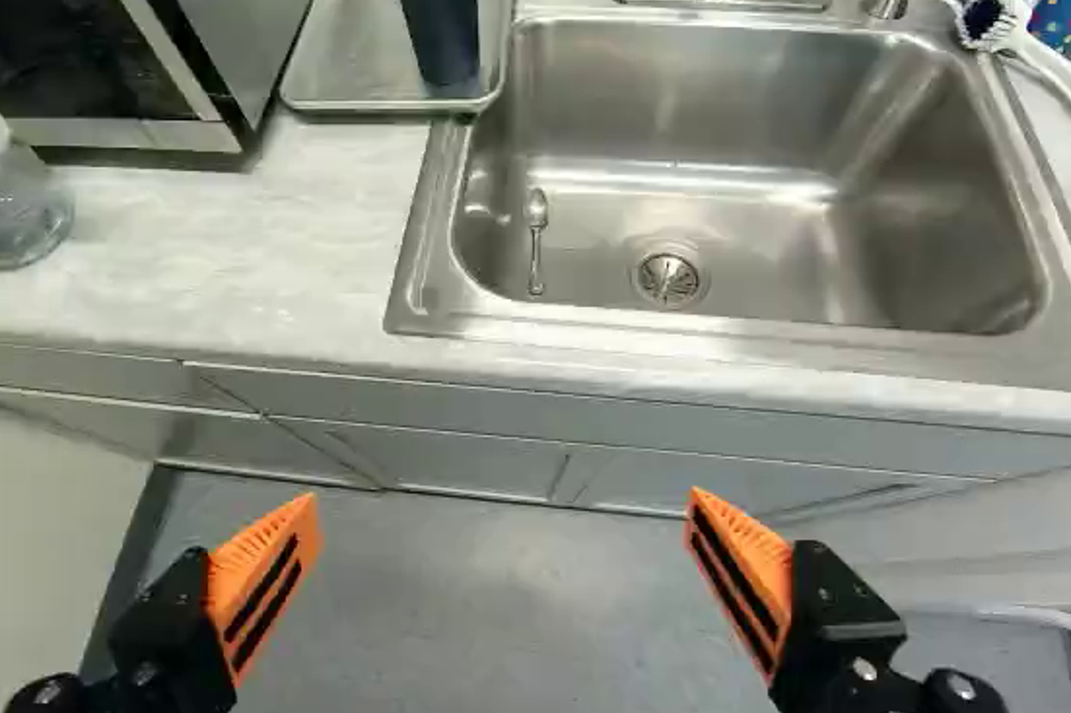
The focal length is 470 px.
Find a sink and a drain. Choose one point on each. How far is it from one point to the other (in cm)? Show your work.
Sink: at (755, 144), depth ≈ 63.3 cm
Drain: at (667, 272), depth ≈ 64.0 cm
Offset in the image plane ≈ 21.1 cm
Depth offset = 64.0 − 63.3 = 0.7 cm
Straight-line distance = √(offset in the image plane² + depth offset²) = √(21.1² + 0.7²) = 21.1 cm
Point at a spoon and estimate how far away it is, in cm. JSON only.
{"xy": [537, 230], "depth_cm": 67.2}
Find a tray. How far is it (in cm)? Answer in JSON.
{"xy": [327, 49], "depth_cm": 52.0}
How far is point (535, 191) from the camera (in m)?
0.69
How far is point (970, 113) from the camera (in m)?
0.47
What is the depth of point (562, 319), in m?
0.41
